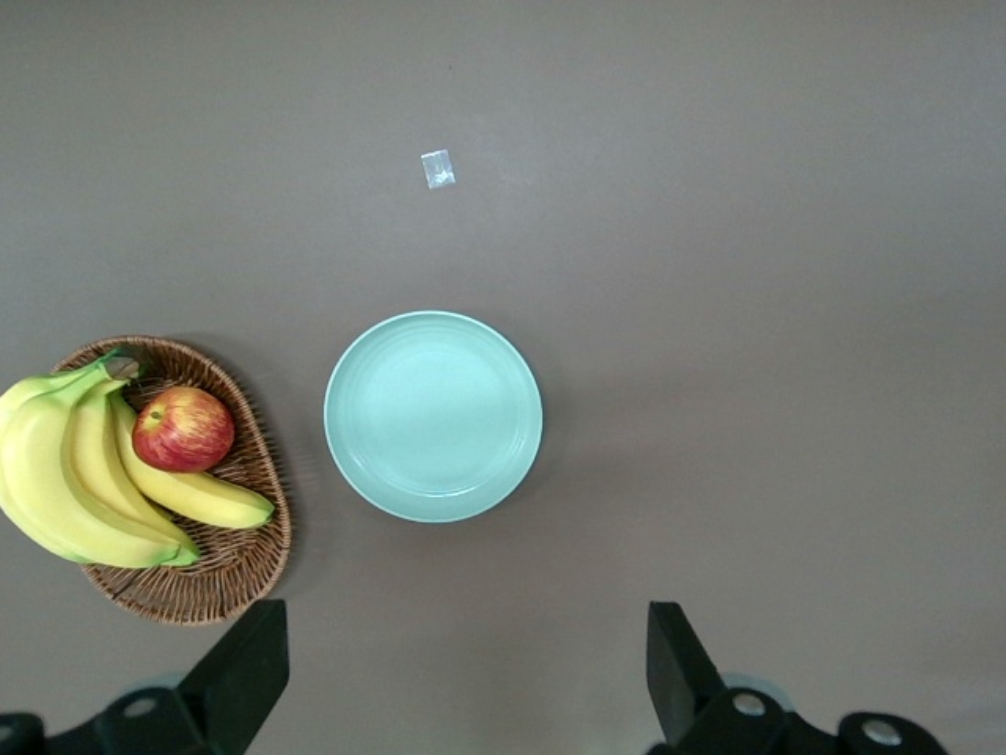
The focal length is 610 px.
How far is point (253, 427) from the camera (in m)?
0.54
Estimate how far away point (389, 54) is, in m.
0.52
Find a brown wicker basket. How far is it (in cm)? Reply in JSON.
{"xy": [239, 567], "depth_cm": 58.9}
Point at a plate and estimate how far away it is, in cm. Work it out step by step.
Position in the image: (431, 397)
Edge pixels: (324, 416), (541, 416)
Span in the image = 541 − 324 = 217 px
True span ≈ 19.8 cm
Distance = focal length × true span / span in the image = 610 × 19.8 / 217 = 55.7 cm
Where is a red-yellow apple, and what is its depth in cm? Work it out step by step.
Position in the image: (183, 431)
Edge pixels: (183, 387), (183, 471)
Span in the image = 471 − 387 = 84 px
True span ≈ 7.1 cm
Distance = focal length × true span / span in the image = 610 × 7.1 / 84 = 51.6 cm
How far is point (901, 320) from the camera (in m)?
0.57
